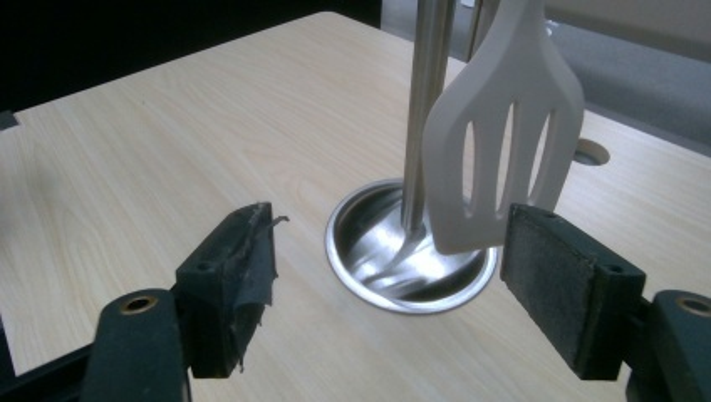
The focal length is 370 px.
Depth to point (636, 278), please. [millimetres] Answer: Estimated at 65 mm.
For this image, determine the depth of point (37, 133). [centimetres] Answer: That's 44 cm.
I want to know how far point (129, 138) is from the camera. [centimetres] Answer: Around 42 cm.
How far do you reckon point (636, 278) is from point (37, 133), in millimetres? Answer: Around 579 mm.
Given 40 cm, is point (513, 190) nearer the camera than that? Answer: Yes.
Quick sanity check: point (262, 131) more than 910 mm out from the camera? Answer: No.
